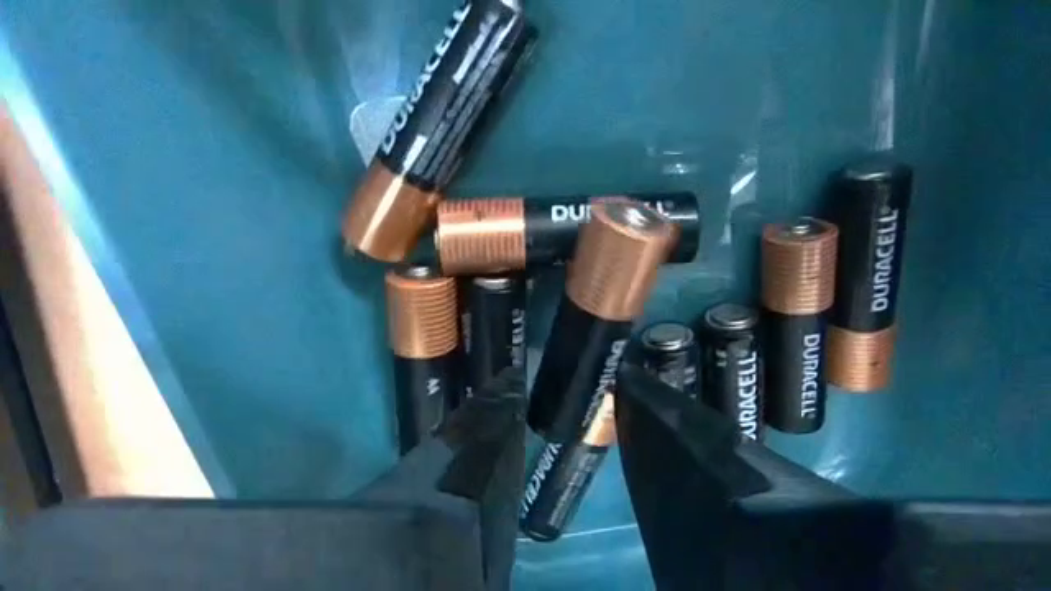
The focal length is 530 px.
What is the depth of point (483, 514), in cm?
5.7
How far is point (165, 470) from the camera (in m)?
0.133
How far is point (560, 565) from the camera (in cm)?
15.3
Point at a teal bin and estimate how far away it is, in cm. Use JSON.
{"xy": [680, 89], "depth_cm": 10.2}
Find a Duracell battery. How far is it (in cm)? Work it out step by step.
Pixel: (483, 46)
Endpoints: (401, 108), (468, 146)
Size in pixels = √((468 − 401)² + (146 − 108)²) = 77 px
Physical size ≈ 1.3 cm
Distance from the camera = focal length × physical size / size in pixels = 530 × 1.3 / 77 = 8.9 cm
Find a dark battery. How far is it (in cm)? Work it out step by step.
Pixel: (731, 363)
Endpoints: (703, 371), (762, 371)
Size in pixels = 762 − 703 = 59 px
Physical size ≈ 1.2 cm
Distance from the camera = focal length × physical size / size in pixels = 530 × 1.2 / 59 = 10.8 cm
